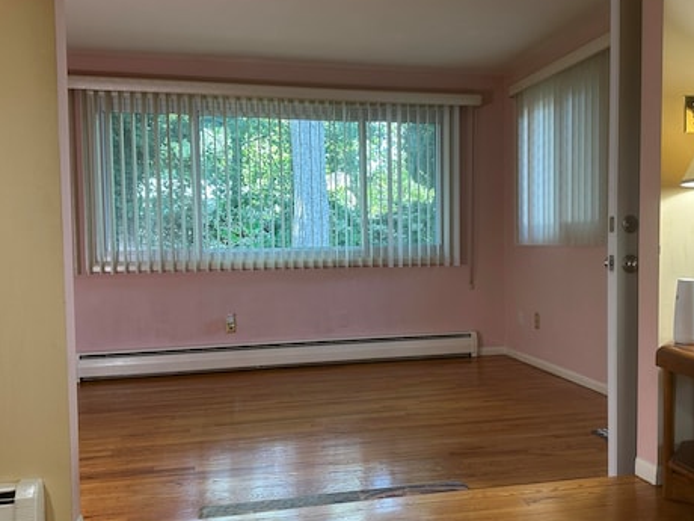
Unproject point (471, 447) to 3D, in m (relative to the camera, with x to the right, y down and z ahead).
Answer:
(0.57, 0.86, 2.77)

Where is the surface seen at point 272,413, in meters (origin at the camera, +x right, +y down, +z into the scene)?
(-0.41, 0.85, 3.45)

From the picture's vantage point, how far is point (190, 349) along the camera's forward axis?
4522 mm

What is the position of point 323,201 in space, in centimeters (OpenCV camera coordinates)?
(-17, -44, 460)

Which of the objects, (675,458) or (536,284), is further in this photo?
(536,284)

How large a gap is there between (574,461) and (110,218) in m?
3.37

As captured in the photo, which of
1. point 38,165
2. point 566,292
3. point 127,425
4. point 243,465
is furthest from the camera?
point 566,292

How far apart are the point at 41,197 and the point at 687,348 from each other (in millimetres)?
1940

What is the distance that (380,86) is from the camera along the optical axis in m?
4.68

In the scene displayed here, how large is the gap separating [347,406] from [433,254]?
169 cm

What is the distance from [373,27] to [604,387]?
8.53 feet

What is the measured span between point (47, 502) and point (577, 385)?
10.2 ft

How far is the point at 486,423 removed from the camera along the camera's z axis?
3.13 meters

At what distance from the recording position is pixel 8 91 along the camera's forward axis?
1.75 metres

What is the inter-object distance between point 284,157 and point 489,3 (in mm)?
1847

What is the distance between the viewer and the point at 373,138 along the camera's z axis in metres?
4.65

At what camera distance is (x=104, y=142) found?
436cm

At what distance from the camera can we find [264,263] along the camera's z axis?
4554 mm

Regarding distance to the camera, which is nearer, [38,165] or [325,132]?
[38,165]

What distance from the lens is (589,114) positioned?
364 centimetres

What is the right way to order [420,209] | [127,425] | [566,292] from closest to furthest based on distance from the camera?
1. [127,425]
2. [566,292]
3. [420,209]

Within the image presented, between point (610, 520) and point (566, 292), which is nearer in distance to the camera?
point (610, 520)

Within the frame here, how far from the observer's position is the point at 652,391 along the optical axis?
207 centimetres
